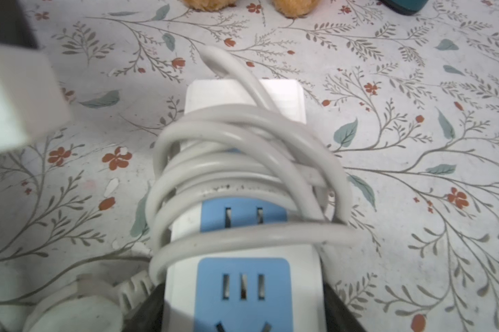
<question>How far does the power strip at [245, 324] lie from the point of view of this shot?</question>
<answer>2.8 inches, roughly.</answer>
